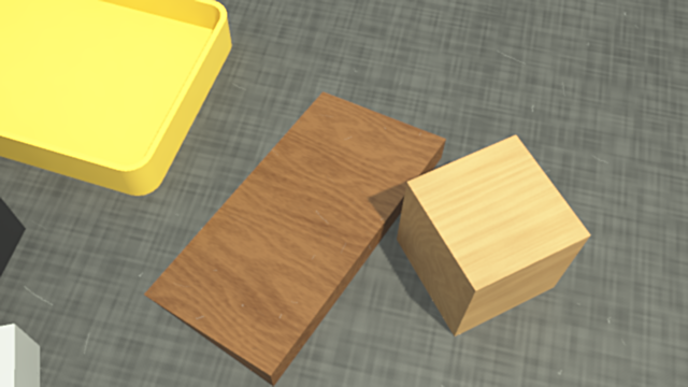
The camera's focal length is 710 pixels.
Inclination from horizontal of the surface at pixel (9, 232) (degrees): 90
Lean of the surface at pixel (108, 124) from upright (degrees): 90
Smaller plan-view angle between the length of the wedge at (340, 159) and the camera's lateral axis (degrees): 56
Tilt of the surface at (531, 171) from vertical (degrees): 90
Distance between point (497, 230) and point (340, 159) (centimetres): 9.6
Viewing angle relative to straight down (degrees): 30
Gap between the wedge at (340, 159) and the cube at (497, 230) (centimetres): 0.6
